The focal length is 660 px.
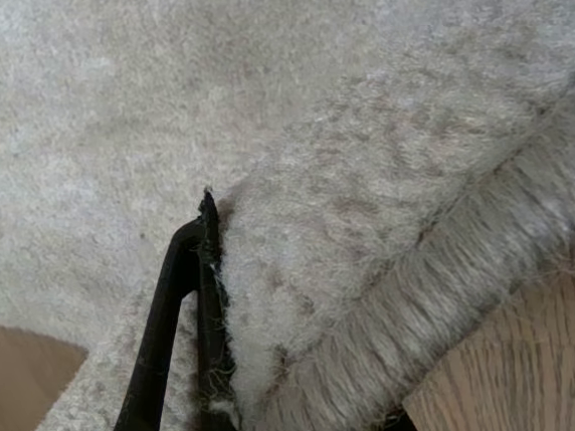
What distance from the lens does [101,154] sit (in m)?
0.375

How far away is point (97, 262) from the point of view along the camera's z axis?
1.447 ft

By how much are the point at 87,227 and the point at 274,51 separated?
7.78 inches

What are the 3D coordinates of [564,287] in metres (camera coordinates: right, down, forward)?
(0.141, 0.038, 0.359)

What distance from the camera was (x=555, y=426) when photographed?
16.33 inches

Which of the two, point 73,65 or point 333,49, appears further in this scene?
point 73,65

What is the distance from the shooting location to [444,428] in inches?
17.84

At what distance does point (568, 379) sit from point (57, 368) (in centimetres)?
45.0

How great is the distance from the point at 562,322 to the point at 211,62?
23.1cm

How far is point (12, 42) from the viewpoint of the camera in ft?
1.141

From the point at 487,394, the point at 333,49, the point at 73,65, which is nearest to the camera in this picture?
the point at 333,49

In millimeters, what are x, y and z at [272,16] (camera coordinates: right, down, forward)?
(-6, -81, 279)

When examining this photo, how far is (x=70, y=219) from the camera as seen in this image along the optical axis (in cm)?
42.3

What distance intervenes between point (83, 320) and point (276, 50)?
309 millimetres

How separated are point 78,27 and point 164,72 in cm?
5.0

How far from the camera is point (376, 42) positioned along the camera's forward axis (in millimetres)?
269

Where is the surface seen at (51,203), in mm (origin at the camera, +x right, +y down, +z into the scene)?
(-155, -8, 421)

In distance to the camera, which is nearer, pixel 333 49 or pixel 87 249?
pixel 333 49

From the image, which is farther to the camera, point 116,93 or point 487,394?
point 487,394

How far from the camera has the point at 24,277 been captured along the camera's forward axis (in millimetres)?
497

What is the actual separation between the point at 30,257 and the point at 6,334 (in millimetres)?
190

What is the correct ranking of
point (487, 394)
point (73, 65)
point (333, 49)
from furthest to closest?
point (487, 394)
point (73, 65)
point (333, 49)

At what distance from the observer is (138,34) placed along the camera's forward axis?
0.312 meters
